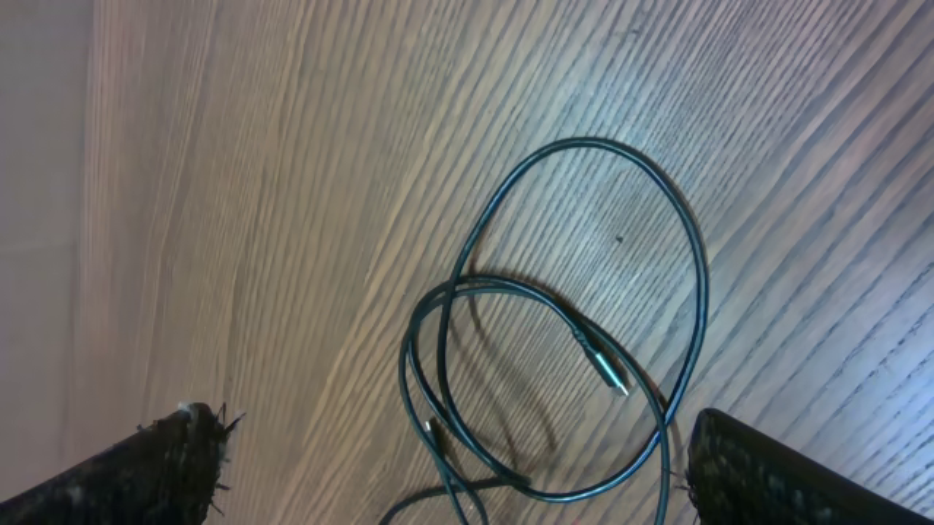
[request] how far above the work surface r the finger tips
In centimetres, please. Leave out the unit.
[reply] 16.9
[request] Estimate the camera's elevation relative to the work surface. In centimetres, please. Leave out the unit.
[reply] 24.3
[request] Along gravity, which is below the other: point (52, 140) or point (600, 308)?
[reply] point (600, 308)
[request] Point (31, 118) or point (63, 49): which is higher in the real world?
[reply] point (31, 118)
